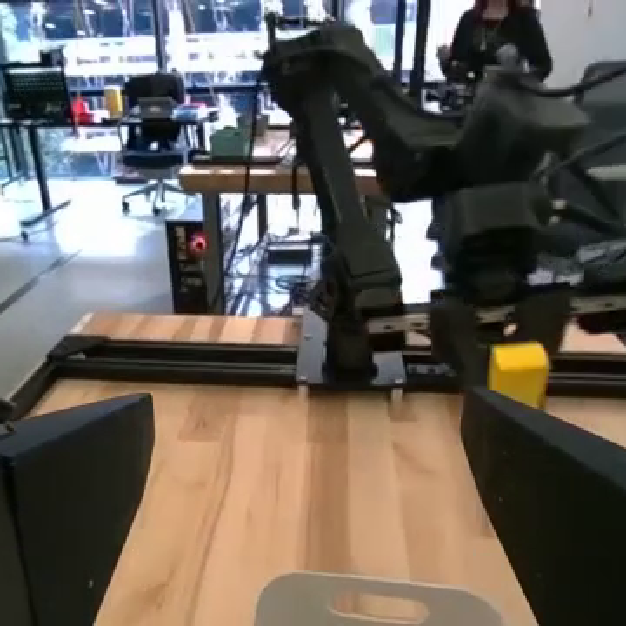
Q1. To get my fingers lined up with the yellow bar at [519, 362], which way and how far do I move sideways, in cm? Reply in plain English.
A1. To line the gripper up with the yellow bar at [519, 362], it needs to move 14.1 cm right.

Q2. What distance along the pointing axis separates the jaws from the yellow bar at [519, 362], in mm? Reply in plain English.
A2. The remaining forward travel before the fingers are even with the yellow bar at [519, 362] is 201 mm.

